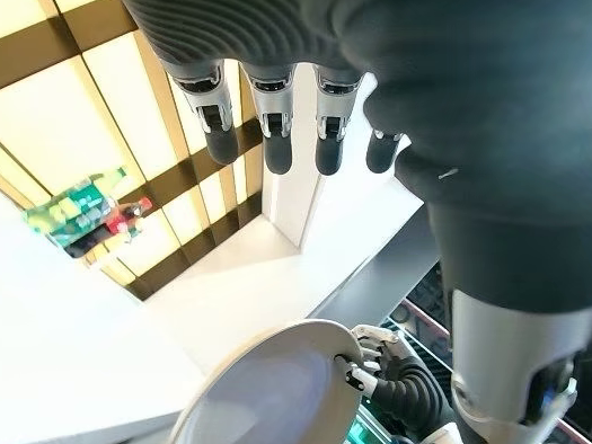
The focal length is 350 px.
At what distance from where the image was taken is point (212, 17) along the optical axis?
0.073m

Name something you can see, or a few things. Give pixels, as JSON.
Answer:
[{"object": "held plate", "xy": [268, 420]}]

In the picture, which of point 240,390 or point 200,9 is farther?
point 240,390

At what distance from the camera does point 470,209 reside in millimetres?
61

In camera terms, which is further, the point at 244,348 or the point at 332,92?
the point at 244,348

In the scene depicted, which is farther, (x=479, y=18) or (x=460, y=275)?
(x=460, y=275)

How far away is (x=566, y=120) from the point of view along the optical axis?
4.9cm

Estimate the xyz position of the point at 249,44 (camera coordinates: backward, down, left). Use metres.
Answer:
(-0.082, -0.040, 0.010)

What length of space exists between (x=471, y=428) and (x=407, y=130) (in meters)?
0.096

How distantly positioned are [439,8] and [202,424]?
1.028 ft

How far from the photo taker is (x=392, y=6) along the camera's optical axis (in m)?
0.049

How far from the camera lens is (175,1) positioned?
69mm

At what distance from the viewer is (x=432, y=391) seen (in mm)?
300

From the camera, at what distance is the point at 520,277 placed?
2.56 inches

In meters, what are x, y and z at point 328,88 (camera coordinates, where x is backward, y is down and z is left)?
(-0.142, -0.052, -0.013)

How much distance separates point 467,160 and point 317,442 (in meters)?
0.371

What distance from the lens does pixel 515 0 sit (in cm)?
4.3
